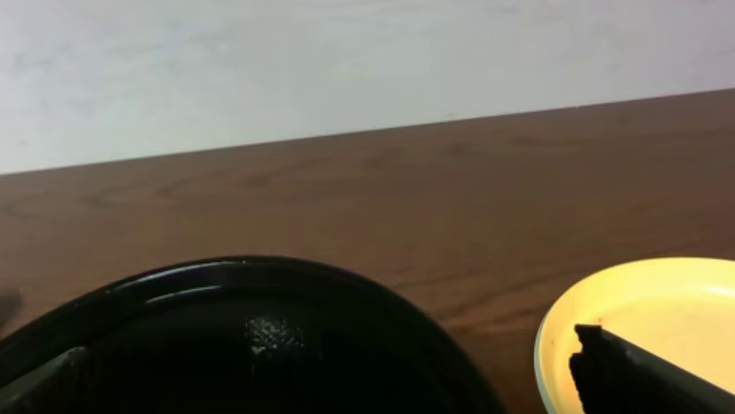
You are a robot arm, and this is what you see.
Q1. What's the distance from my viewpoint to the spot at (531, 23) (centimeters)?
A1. 56.0 cm

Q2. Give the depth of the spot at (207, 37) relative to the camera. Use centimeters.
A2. 54.1 cm

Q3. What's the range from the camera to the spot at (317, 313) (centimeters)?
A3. 33.9 cm

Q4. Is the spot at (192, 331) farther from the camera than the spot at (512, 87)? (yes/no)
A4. no

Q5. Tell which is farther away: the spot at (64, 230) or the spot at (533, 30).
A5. the spot at (533, 30)

